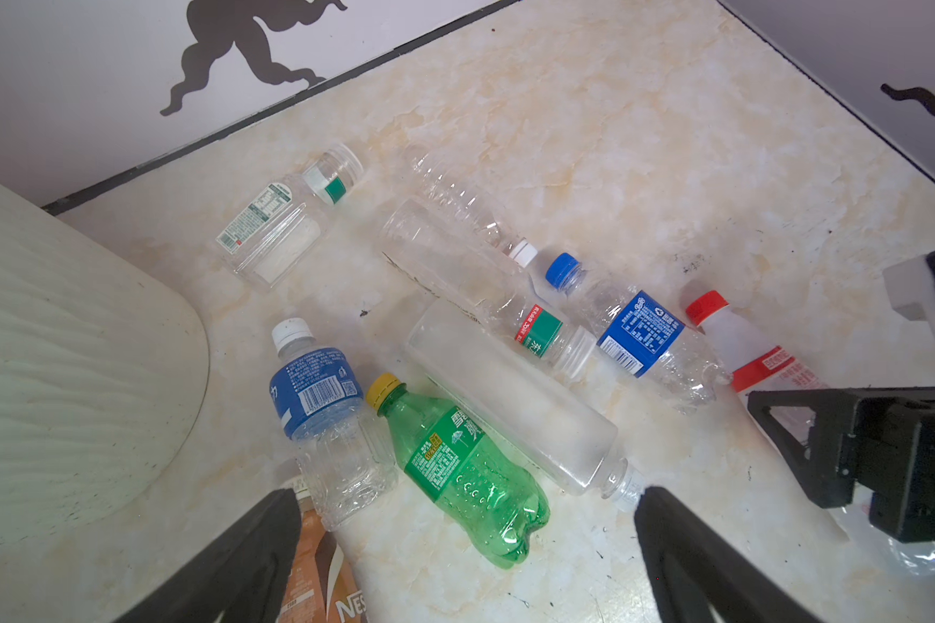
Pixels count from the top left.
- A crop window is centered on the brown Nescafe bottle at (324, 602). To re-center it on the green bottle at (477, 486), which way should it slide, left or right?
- Right
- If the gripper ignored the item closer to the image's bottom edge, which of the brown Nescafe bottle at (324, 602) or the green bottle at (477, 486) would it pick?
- The green bottle
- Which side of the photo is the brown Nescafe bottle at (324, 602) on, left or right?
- Left
